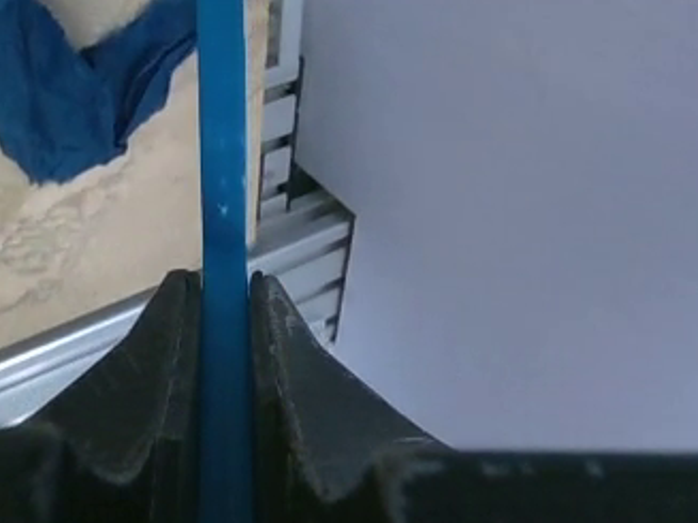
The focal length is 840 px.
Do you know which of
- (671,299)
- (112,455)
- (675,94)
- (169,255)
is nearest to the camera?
(112,455)

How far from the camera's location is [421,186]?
1.194ft

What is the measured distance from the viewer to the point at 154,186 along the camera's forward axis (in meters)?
0.339

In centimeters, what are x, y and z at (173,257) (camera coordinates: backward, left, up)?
(-37.5, 7.9, 0.2)

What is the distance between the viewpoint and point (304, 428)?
8.3cm

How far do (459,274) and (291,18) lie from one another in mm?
130

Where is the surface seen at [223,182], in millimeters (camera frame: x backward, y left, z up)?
(-130, 20, 12)

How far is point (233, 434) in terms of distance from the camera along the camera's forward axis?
4.33 inches

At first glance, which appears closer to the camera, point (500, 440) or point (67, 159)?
point (67, 159)

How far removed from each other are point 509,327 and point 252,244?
128 mm

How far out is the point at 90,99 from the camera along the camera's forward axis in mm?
276

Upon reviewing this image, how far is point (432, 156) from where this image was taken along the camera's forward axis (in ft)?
1.149

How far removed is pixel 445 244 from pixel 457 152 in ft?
0.153

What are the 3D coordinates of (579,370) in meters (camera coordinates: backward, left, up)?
(-0.330, -0.084, -0.040)

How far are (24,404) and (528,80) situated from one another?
25.0 cm

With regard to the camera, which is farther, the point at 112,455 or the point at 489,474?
the point at 112,455

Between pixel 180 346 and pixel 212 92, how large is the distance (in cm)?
4.6

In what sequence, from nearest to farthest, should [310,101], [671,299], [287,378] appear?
[287,378] < [671,299] < [310,101]

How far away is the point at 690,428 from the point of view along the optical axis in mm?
297

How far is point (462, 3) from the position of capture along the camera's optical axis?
0.986 ft

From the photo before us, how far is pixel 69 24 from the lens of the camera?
0.266 metres

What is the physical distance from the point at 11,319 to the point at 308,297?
0.164 metres
